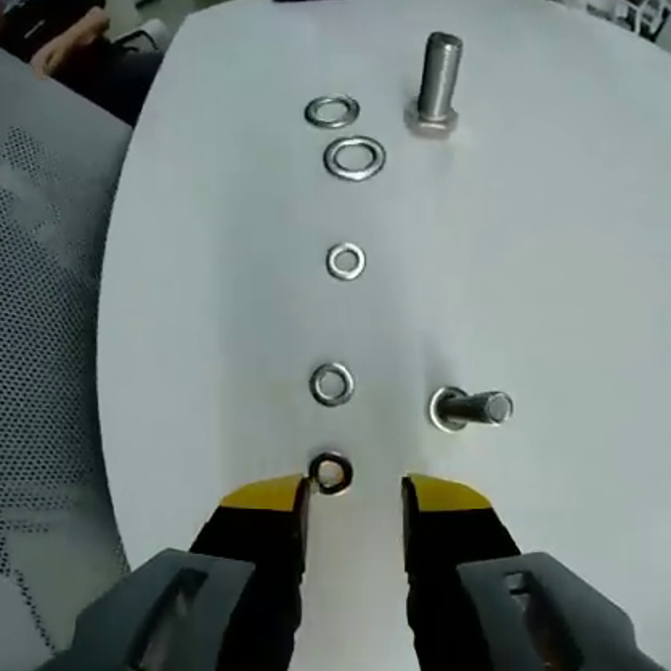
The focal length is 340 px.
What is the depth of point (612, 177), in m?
0.17
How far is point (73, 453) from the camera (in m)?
0.16
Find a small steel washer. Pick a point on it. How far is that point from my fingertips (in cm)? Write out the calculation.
Where the fingertips would meet: pixel (371, 465), depth ~ 12.8 cm
Small steel washer: pixel (339, 370), depth ~ 15.0 cm
Forward = object depth - fingertip depth = 15.0 - 12.8 = 2.2 cm
Right of the fingertips ~ -1.3 cm
Down from the fingertips ~ -3.6 cm
Total distance = sqrt(forward**2 + right**2 + down**2) = sqrt(2.2**2 + (-1.3)**2 + (-3.6)**2) = 4.4 cm
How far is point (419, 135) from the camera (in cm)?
18.2
